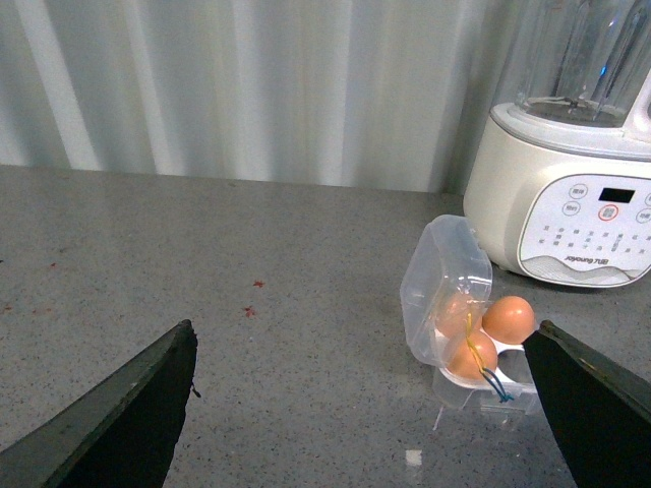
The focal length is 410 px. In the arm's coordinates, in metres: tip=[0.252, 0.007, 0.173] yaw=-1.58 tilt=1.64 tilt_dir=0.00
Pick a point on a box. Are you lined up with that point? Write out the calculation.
Box: at (507, 382)
Where the gripper would land, going straight down: below the picture
Offset right in the picture ≈ 0.135 m
Offset up in the picture ≈ 0.151 m
Picture right, in the arm's axes = (cos(yaw), sin(yaw)) = (cos(-1.58), sin(-1.58)) = (-0.009, -1.000)
Picture up, in the arm's axes = (-sin(yaw), cos(yaw)) = (1.000, -0.009)
Move = offset right * picture right + offset up * picture up = 0.135 * (-0.009, -1.000) + 0.151 * (1.000, -0.009) = (0.150, -0.136) m
New position = tip + move = (0.252, 0.007) + (0.150, -0.136) = (0.402, -0.129) m
Distance to move = sqrt(0.150^2 + (-0.136)^2) = 0.202 m
Lined up (within 0.02 m)? 0.202 >= 0.02, so no
